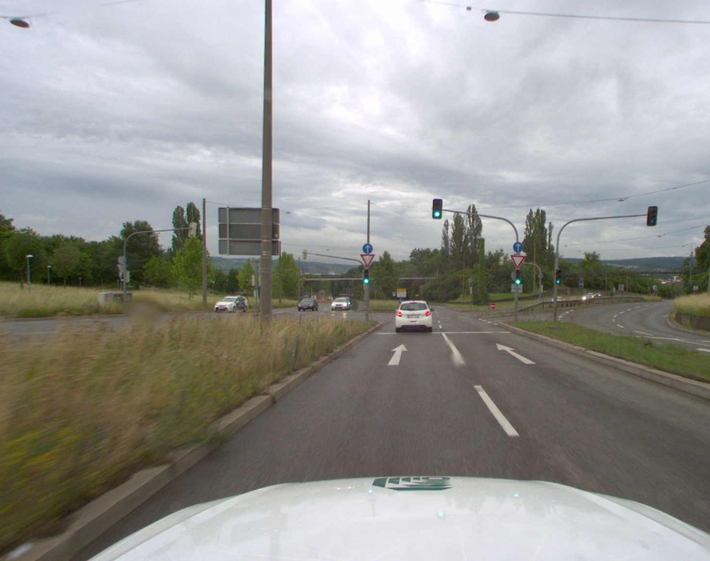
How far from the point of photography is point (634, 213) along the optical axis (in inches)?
953

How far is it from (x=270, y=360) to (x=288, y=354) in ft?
2.30

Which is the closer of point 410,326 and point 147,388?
point 147,388

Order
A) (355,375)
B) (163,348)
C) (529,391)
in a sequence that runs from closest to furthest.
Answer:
(529,391)
(163,348)
(355,375)

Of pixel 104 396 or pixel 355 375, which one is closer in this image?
pixel 104 396

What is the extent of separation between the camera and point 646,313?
43.1 meters

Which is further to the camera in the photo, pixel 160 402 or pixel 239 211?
pixel 239 211

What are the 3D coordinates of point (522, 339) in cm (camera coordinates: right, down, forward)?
(619, 214, 1666)

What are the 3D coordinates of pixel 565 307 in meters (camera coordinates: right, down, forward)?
(20.63, 2.62, 44.12)

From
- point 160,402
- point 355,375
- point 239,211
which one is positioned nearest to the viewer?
point 160,402

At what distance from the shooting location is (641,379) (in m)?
8.05

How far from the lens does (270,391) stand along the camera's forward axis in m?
7.35

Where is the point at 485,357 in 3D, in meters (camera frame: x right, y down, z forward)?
(3.46, 1.99, 12.05)

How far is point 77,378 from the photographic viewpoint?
541cm

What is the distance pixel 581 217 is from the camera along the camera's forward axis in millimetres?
24832

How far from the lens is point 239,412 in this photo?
605 cm

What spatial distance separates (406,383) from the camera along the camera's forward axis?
27.7ft

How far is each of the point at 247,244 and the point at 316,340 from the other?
20.6 feet

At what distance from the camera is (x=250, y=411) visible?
6.32m

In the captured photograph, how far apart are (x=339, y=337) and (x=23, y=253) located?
52.2 m

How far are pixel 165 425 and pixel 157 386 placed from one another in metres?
1.01

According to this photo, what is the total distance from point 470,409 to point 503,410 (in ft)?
1.50

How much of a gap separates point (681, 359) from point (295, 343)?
848 centimetres
